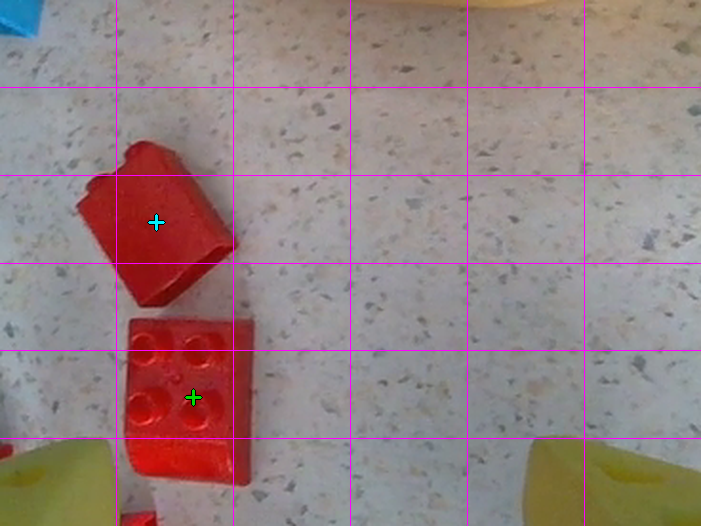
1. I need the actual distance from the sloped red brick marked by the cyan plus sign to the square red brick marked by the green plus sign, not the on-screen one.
5.1cm
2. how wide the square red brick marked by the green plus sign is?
3.5cm
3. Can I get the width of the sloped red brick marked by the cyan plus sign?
3.3cm
